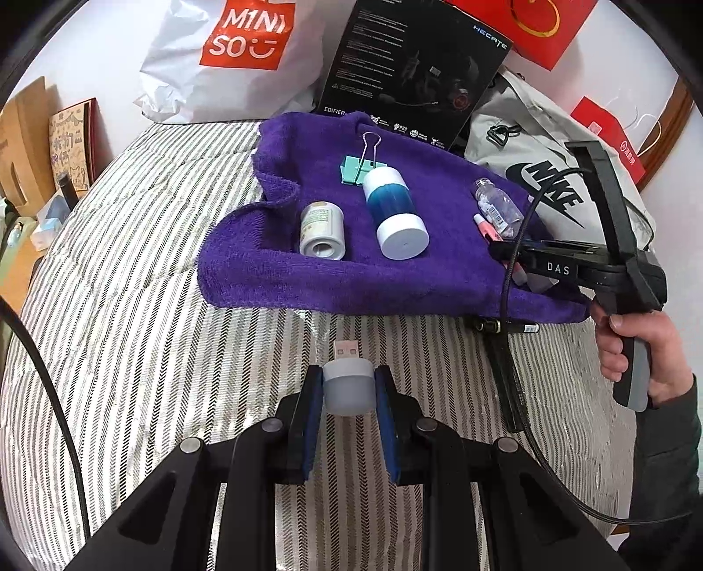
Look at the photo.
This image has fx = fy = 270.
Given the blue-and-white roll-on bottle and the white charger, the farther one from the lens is the blue-and-white roll-on bottle.
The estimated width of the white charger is 0.021 meters.
